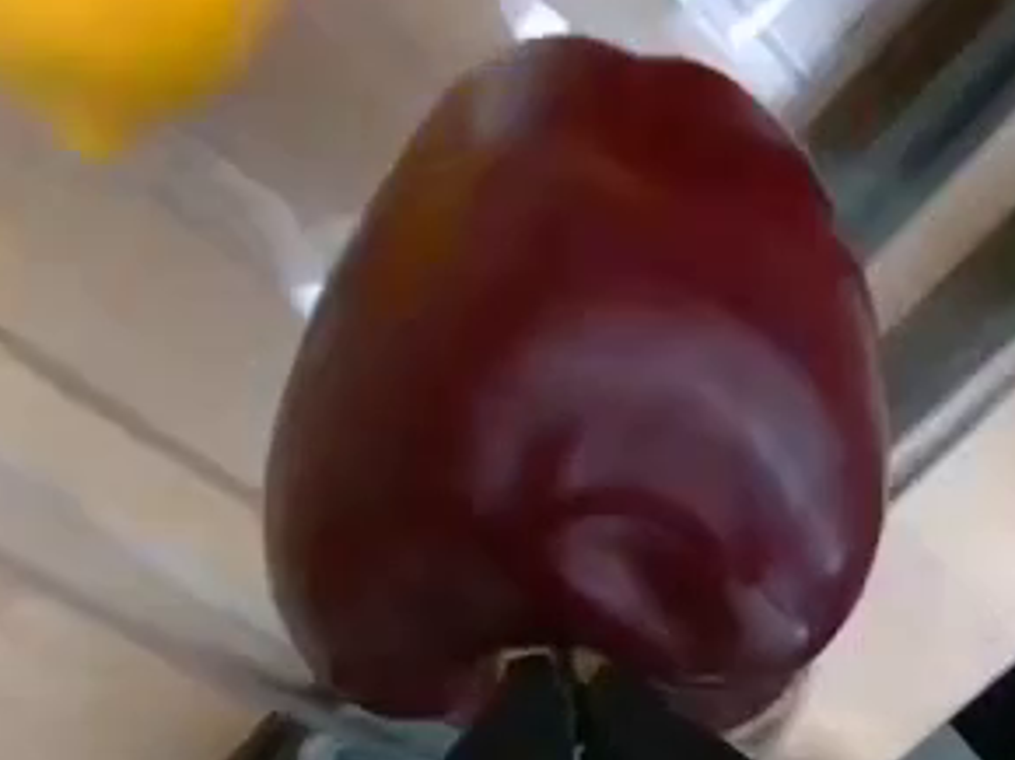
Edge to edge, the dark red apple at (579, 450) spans 6.4 cm.
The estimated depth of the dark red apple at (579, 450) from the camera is 10.9 cm.
